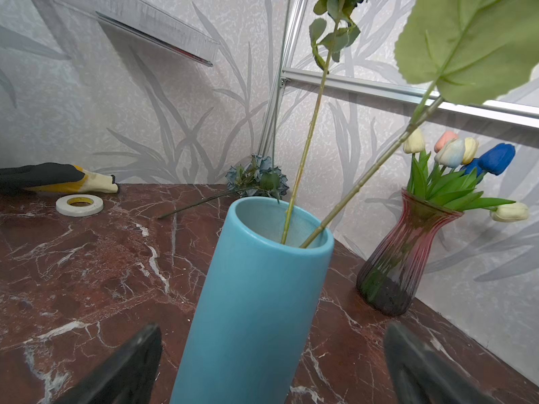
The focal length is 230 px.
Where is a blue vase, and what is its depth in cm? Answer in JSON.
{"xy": [263, 282], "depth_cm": 12.1}
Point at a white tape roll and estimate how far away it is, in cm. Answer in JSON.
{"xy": [66, 208], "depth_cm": 43.0}
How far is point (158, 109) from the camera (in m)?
0.65
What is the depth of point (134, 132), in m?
0.64
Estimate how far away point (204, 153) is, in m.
0.80
